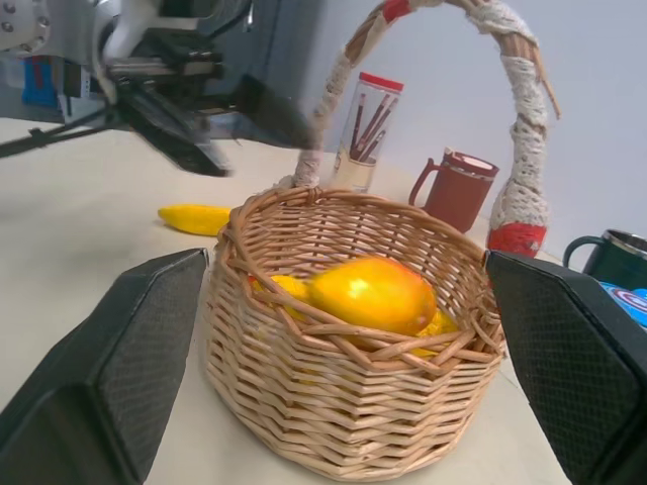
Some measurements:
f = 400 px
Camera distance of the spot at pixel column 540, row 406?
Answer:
0.075 meters
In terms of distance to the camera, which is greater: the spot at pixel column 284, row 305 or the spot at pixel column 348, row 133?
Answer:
the spot at pixel column 348, row 133
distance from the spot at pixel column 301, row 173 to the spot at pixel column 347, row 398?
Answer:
0.174 meters
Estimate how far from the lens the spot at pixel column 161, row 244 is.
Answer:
0.374 meters
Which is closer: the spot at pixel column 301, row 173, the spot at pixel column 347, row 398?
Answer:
the spot at pixel column 347, row 398
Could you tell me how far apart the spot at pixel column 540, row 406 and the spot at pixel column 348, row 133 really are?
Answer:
0.550 meters
